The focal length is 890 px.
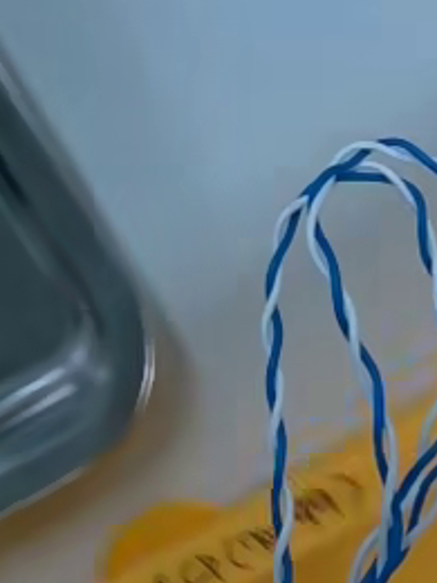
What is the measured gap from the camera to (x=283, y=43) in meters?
0.25

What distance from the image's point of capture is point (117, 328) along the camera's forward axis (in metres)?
0.24

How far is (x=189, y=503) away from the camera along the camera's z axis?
27.3cm

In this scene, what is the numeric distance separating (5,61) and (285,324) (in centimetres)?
10.8

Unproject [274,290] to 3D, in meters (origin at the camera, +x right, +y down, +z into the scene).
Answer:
(0.017, 0.000, 0.259)

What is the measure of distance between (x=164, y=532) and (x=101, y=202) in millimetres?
100

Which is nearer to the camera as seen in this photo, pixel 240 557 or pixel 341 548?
pixel 240 557

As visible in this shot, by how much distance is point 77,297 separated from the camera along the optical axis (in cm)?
26.5

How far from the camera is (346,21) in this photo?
24.6 centimetres

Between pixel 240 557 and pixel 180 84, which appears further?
pixel 180 84

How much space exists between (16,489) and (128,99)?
11.3cm

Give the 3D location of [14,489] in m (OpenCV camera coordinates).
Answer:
(-0.055, 0.055, 0.249)

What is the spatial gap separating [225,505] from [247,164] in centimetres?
10.4

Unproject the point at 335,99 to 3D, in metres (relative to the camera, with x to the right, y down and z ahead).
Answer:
(0.033, -0.054, 0.250)

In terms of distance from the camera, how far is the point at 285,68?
0.25 m

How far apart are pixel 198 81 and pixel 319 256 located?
6.0 cm

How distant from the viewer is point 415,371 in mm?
260

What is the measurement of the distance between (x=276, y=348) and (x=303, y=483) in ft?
0.22

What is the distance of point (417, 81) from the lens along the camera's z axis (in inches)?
9.70

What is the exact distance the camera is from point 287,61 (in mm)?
249
